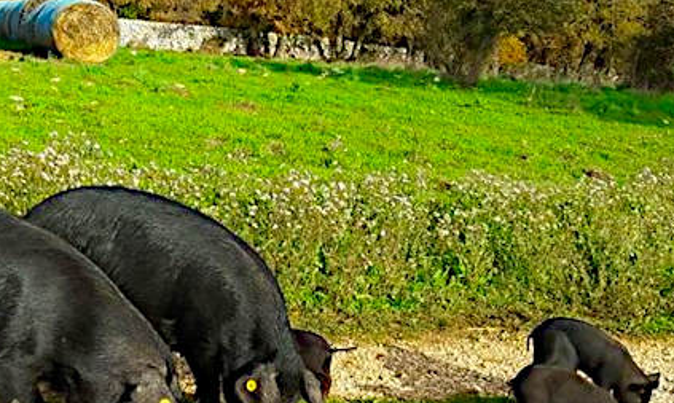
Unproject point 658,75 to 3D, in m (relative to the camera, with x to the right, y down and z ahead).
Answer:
(12.10, -4.72, 37.57)

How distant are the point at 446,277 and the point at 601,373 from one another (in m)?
3.07

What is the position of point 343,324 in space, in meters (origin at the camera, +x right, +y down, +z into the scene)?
(0.06, 1.24, 9.71)

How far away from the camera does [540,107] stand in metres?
25.5

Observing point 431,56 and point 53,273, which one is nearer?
point 53,273

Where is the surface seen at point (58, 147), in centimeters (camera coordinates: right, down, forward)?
(-397, -78, 1355)

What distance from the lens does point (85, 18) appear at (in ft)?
86.8

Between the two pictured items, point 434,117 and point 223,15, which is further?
point 223,15

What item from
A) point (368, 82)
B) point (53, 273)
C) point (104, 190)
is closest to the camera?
point (53, 273)

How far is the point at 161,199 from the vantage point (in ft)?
25.5

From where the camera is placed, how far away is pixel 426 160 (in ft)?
57.0

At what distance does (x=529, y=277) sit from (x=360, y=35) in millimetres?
37383

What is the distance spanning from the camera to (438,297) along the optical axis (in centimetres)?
1059

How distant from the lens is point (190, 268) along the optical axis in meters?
7.06

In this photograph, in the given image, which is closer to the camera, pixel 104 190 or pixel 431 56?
pixel 104 190

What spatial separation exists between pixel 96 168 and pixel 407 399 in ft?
18.5

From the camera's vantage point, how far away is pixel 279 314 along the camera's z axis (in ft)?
22.7

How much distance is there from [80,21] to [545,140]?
13.3m

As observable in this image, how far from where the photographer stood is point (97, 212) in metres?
7.53

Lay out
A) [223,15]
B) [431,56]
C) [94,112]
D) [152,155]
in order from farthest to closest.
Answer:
[223,15], [431,56], [94,112], [152,155]

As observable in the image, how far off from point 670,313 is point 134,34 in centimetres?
3335

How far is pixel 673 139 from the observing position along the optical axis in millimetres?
22674

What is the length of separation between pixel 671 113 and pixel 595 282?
1768 centimetres
